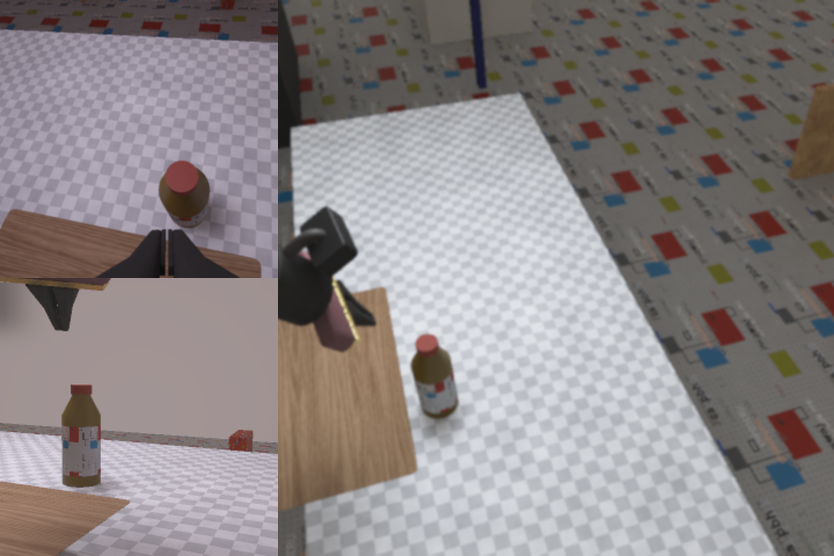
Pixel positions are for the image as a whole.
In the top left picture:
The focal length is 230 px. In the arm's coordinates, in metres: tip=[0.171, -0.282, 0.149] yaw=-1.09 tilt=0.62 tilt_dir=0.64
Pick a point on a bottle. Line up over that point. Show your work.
Bottle: at (185, 200)
Going straight down, the gripper lands at: (185, 251)
Error right in the image ~ 0.006 m
Error up in the image ~ 0.038 m
Image right, in the arm's axes = (cos(yaw), sin(yaw)) = (cos(-1.09), sin(-1.09)) = (0.462, -0.887)
Image up, in the arm's axes = (-sin(yaw), cos(yaw)) = (0.887, 0.462)
Move = error right * image right + error up * image up = 0.006 * (0.462, -0.887) + 0.038 * (0.887, 0.462) = (0.036, 0.012) m
Target = tip + move = (0.171, -0.282) + (0.036, 0.012) = (0.207, -0.270) m
Distance to move = sqrt(0.036**2 + 0.012**2) = 0.038 m
Lined up before the move (within 0.02 m)? 0.038 >= 0.02, so no
